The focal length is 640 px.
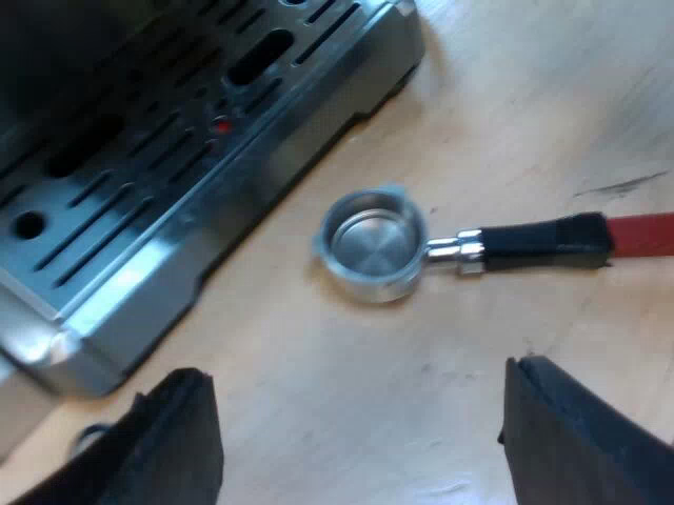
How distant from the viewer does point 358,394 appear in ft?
1.122

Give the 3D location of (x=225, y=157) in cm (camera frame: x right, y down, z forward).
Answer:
(-6.6, -6.1, 35.2)

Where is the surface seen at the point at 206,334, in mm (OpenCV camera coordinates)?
(-78, 37, 362)

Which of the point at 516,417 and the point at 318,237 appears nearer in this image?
the point at 516,417

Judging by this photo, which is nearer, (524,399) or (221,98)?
(524,399)

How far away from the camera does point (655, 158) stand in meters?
0.409

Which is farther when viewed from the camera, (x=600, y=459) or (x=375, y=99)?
(x=375, y=99)

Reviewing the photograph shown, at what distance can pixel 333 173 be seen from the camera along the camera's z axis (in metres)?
0.414

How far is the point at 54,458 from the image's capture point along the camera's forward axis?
33.3 centimetres

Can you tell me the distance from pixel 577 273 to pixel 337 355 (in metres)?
0.147

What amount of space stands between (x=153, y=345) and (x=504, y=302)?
0.657 ft

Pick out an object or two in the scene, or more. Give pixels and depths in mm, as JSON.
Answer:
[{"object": "espresso machine", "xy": [158, 158], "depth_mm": 352}, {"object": "holder", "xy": [371, 247], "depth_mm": 366}]

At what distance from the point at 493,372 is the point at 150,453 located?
0.281 meters

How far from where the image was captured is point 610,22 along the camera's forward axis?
0.471 metres

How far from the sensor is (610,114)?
1.405ft

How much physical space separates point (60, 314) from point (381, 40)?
0.804 ft

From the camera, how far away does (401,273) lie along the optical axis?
0.330 metres

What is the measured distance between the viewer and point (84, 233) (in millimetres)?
330
